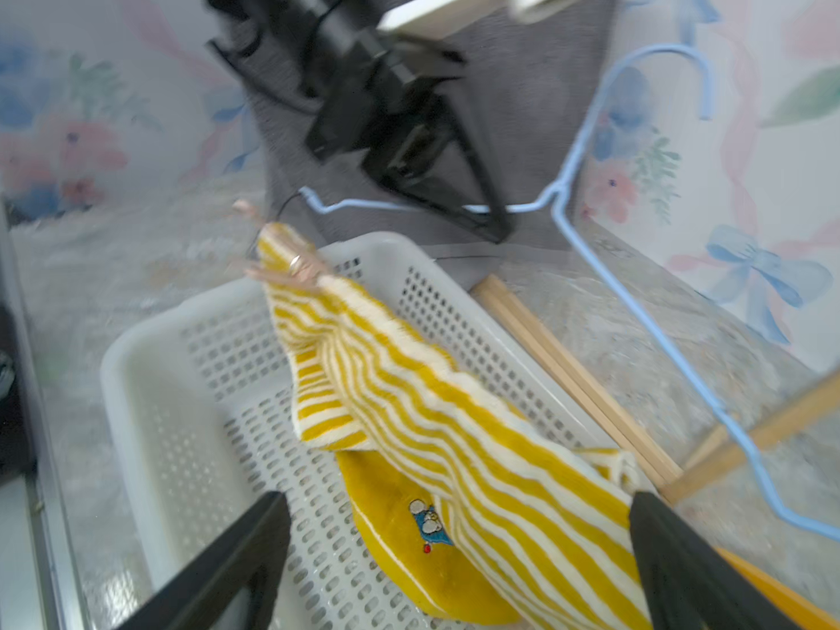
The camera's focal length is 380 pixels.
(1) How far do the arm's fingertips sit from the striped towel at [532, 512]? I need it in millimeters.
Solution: 101
